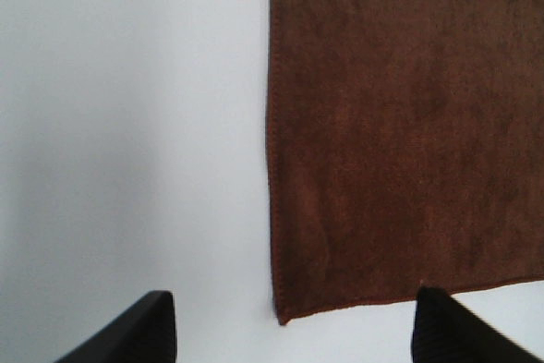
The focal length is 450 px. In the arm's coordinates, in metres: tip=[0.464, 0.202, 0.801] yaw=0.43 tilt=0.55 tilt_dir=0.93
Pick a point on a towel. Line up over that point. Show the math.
Towel: at (425, 157)
Where the gripper would land: (203, 261)
Offset right in the image ~ 0.126 m
Offset up in the image ~ 0.042 m
Image right, in the arm's axes = (cos(yaw), sin(yaw)) = (cos(0.43), sin(0.43)) = (0.909, 0.417)
Image up, in the arm's axes = (-sin(yaw), cos(yaw)) = (-0.417, 0.909)
Move = offset right * image right + offset up * image up = 0.126 * (0.909, 0.417) + 0.042 * (-0.417, 0.909) = (0.097, 0.091) m
Target = tip + move = (0.464, 0.202) + (0.097, 0.091) = (0.561, 0.293) m
Distance to move = sqrt(0.097**2 + 0.091**2) = 0.133 m
Lined up before the move (within 0.02 m)? 0.133 >= 0.02, so no
